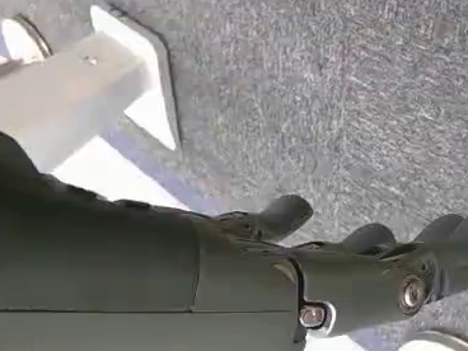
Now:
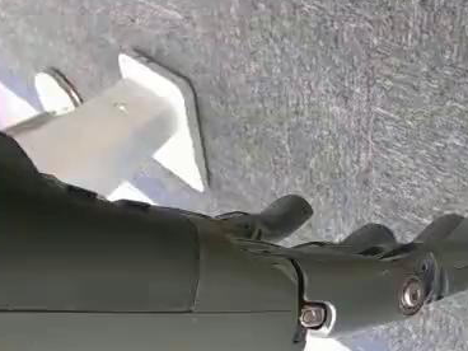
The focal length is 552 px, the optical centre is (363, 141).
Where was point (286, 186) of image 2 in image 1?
[258, 148]
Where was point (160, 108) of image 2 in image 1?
[133, 64]
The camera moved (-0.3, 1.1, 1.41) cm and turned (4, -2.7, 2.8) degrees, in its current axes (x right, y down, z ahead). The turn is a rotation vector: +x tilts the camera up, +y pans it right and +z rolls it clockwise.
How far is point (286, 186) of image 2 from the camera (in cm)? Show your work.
Same point in image 1: (258, 148)
Lens distortion: small
With the camera's turn undone = (258, 148) rotated by (-4, 2.7, -2.8) degrees = (286, 191)
Disparity in y = 191 − 186 = 5 px, too small to triangulate
Estimated depth ≈ 109.7 cm
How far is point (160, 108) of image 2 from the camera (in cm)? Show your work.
Same point in image 1: (133, 64)
Lens distortion: small
With the camera's turn undone = (133, 64) rotated by (-4, 2.7, -2.8) degrees = (162, 114)
Disparity in y = 114 − 108 = 6 px, too small to triangulate
Estimated depth ≈ 120.7 cm
